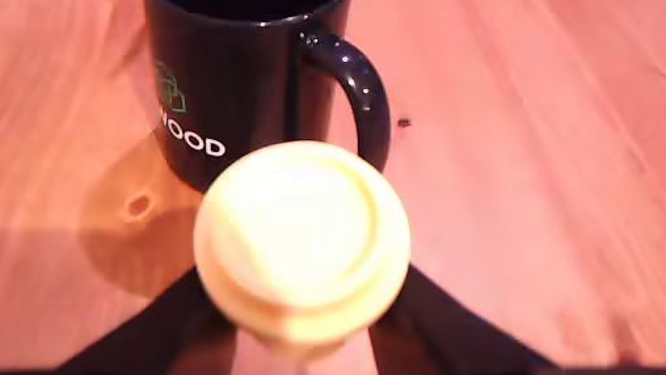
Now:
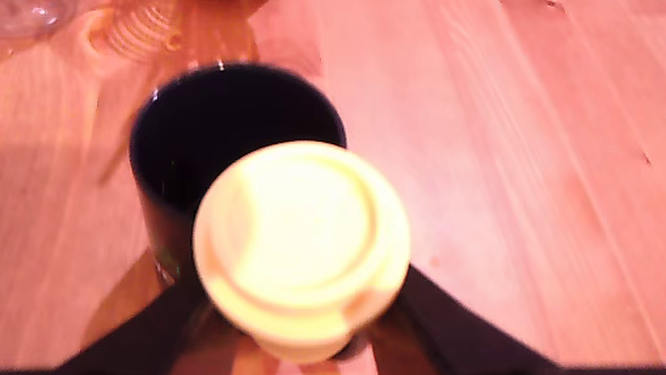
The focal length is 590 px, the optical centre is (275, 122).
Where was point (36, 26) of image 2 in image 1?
out of view
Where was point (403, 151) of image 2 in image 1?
[413, 62]
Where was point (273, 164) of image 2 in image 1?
moved
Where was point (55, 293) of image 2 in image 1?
[60, 161]
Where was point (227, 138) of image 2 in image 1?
[235, 3]
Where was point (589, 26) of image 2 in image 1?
out of view
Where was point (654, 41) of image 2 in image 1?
out of view
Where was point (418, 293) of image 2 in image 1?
on the gripper
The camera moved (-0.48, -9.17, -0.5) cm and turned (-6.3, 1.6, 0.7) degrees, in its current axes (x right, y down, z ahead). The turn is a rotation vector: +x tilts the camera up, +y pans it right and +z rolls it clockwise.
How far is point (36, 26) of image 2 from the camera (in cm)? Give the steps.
Same point in image 1: out of view, so can't triangulate
Depth ≈ 39.4 cm
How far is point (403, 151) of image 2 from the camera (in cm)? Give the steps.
Same point in image 1: (413, 62)
Lens distortion: small
Without the rotation = (413, 62) rotated by (6.3, -1.6, -0.7) degrees = (397, -6)
Shift in y = -6 − 151 = -157 px
Pixels from centre = -6 − 122 = -128 px
Depth = (focal length × move down − pixels from centre × move ahead) ÷ shift = (590 × (-9.17) − (-128) × (-0.5)) ÷ (-157) = (-5410.3 − 64) ÷ (-157) = -5474.3 ÷ (-157) = 34.9 cm
